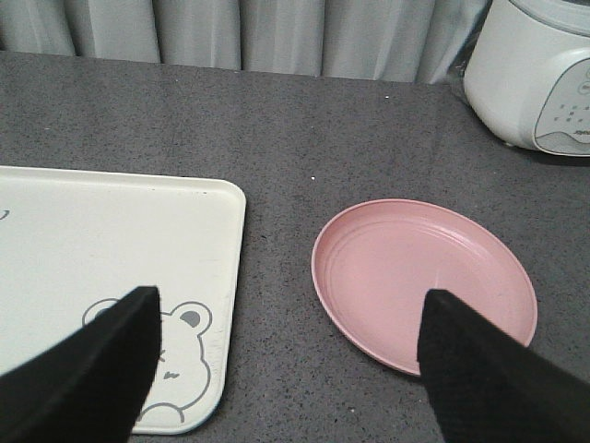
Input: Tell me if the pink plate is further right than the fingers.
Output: Yes.
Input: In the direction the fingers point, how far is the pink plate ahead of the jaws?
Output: About 304 mm.
